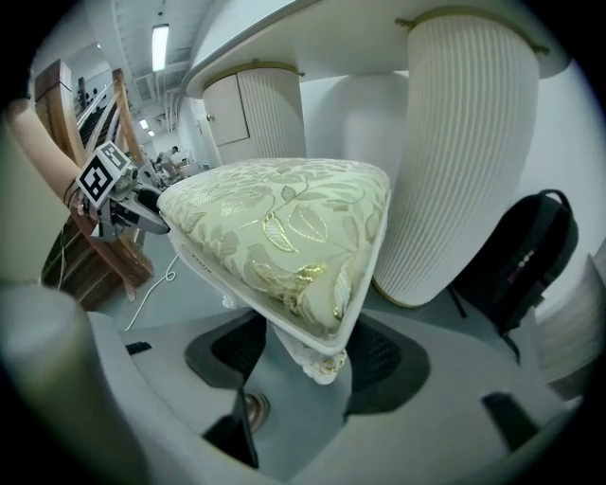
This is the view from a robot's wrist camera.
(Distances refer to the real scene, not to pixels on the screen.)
Input: Measure the straight-line distance from point <359, 118> to point <318, 116>.
Output: roughly 227mm
Input: How far off is point <291, 108> from whoever took this picture?
Output: roughly 380mm
Input: What distance separates point <359, 118> from the camera?
Output: roughly 491mm
Input: Please report the distance between the lens and point <235, 120>.
Output: roughly 336mm
Input: Find the distance between point <372, 140> and the camera.
Output: roughly 516mm
Input: Identify whichever of point <248, 111> and point <316, 117> lies farther from the camera.
Output: point <316, 117>
Input: So how far away from us is point <318, 116> in this picture?
Output: roughly 599mm
